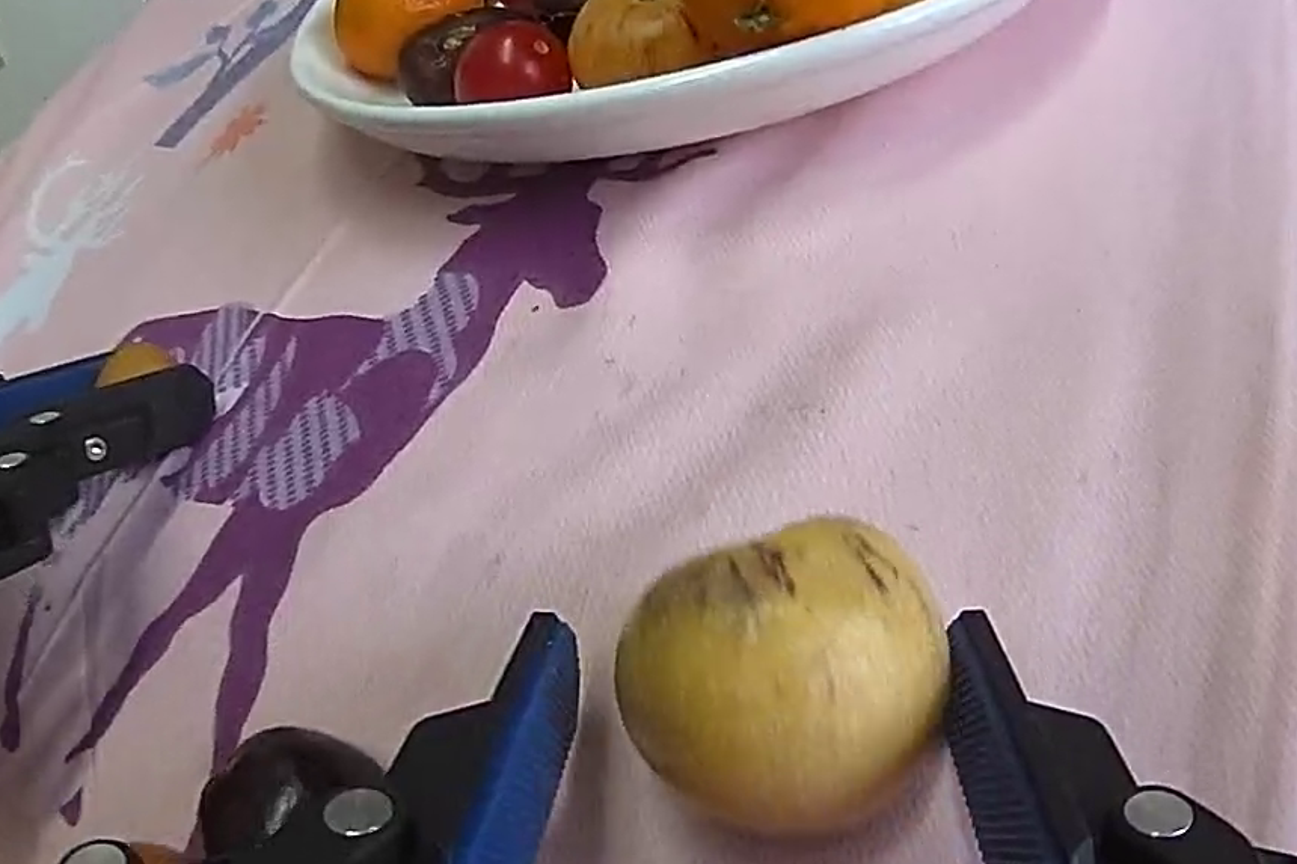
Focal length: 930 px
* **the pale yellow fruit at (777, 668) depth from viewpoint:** 9.8 cm.
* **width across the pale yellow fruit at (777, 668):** 3.9 cm.
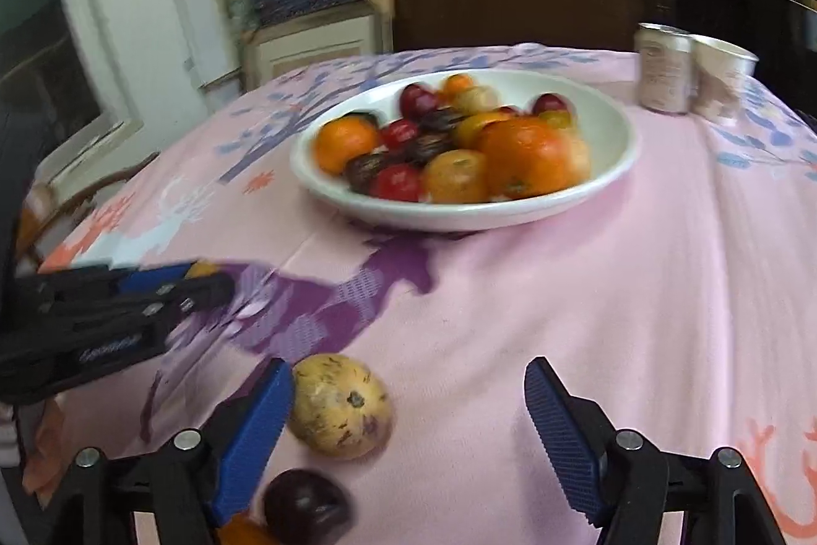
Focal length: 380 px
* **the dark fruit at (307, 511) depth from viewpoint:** 10.3 cm.
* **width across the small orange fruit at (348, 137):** 4.7 cm.
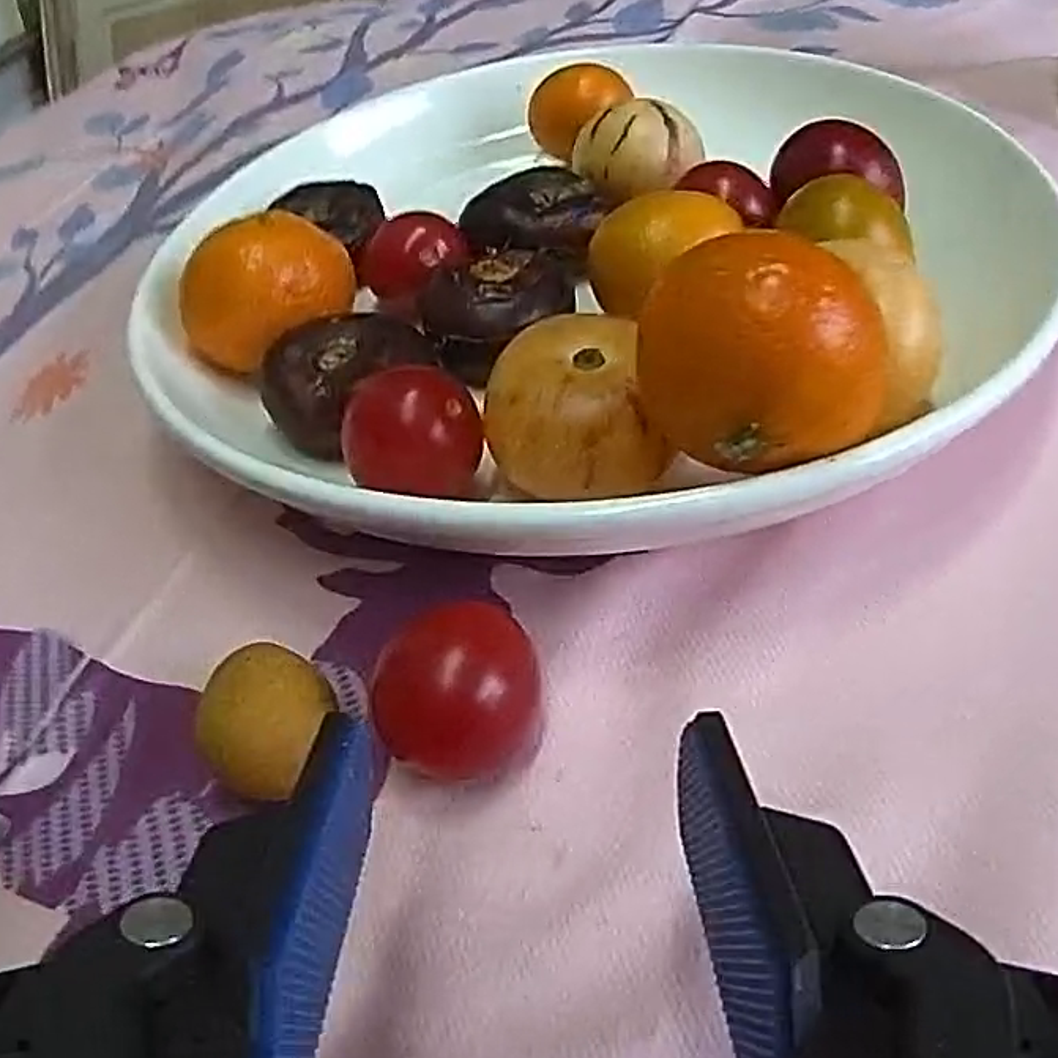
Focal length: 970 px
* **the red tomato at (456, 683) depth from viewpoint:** 15.7 cm.
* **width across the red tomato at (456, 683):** 2.8 cm.
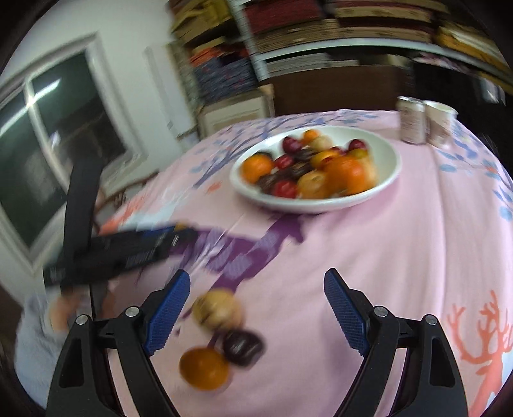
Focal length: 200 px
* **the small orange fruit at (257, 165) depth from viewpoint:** 27.3 cm.
